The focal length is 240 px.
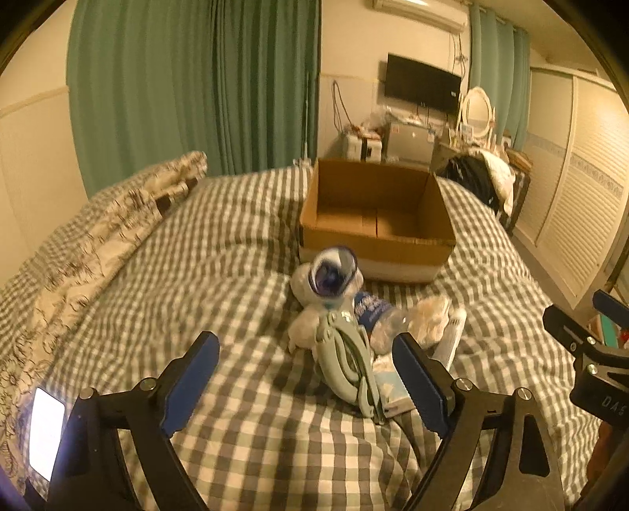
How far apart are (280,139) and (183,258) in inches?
78.82

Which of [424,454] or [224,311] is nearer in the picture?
[424,454]

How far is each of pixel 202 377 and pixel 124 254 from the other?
0.42 m

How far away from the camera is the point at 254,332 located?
0.23 metres

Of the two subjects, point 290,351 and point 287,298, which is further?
point 287,298

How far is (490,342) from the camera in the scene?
19.3 centimetres

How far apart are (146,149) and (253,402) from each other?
4.469 feet

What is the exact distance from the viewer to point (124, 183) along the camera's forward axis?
497 millimetres

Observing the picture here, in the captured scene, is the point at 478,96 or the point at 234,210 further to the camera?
the point at 478,96

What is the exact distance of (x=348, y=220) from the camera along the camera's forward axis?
0.46m

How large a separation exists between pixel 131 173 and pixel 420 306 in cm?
130.0

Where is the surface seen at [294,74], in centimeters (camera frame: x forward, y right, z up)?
(161.3, -8.6, 170.3)

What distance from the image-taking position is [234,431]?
0.13m

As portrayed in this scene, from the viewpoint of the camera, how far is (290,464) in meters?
0.12

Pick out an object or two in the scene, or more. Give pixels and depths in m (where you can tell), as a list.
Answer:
- lit phone (45, 432)
- white tube (452, 340): 0.218 m
- cream cloth (433, 318): 0.232 m
- blue label (376, 315): 0.265 m
- floral quilt (106, 244): 0.341 m
- small packet (389, 387): 0.189 m

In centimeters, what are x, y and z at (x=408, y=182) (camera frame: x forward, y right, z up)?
(40.5, 19.6, 16.3)

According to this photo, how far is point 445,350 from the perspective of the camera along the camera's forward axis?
0.21 meters

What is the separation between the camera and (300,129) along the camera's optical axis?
195.1 centimetres
